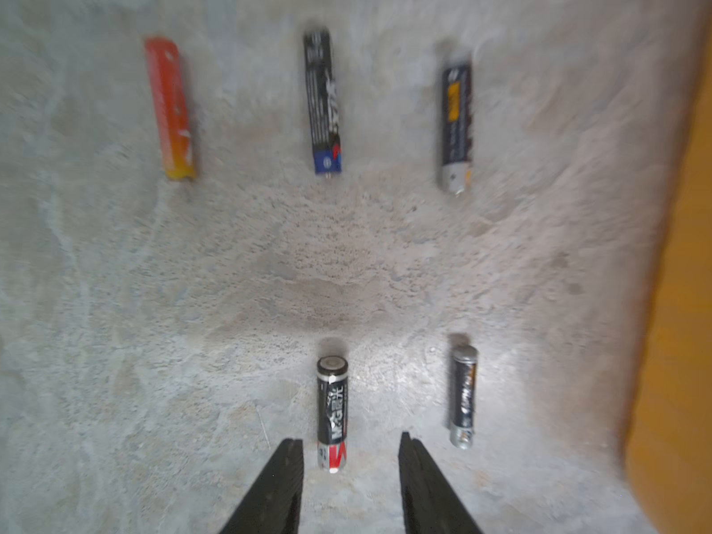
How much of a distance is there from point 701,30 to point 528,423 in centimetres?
14.4

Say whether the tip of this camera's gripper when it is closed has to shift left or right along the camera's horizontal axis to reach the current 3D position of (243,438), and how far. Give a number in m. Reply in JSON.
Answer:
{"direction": "left", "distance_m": 0.054}

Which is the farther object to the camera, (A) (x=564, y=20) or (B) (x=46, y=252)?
(B) (x=46, y=252)

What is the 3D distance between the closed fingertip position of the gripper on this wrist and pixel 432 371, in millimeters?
50

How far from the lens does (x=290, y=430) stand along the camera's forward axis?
0.139 meters

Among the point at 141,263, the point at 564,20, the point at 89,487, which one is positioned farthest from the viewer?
the point at 89,487

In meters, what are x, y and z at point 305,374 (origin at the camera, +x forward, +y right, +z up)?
(0.132, -0.022, -0.045)

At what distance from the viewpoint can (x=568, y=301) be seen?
0.120 meters

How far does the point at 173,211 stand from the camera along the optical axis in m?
0.121

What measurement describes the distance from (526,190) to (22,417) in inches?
9.95

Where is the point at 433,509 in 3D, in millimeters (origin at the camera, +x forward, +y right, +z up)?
(62, 17, -48)

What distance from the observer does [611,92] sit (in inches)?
4.11

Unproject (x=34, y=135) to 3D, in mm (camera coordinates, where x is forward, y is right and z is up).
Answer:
(118, -126, 48)

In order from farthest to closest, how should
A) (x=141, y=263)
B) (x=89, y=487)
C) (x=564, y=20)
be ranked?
(x=89, y=487) > (x=141, y=263) > (x=564, y=20)

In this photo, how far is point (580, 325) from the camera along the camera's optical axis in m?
0.121

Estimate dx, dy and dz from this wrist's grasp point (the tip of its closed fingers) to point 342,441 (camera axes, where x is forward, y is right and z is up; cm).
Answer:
(3.3, -0.5, -1.7)

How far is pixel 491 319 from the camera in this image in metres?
0.123

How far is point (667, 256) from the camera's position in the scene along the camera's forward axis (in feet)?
0.360

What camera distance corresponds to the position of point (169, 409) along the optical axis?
0.140 meters

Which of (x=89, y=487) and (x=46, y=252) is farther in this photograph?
(x=89, y=487)

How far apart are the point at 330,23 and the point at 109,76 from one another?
3.29 inches

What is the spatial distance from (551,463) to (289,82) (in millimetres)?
187

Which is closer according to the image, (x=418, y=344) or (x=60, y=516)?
(x=418, y=344)

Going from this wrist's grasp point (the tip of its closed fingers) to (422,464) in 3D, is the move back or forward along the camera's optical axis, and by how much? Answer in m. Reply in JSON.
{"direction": "back", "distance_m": 0.017}

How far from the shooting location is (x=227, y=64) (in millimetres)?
109

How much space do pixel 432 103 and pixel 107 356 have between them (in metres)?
0.172

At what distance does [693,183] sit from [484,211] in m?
0.064
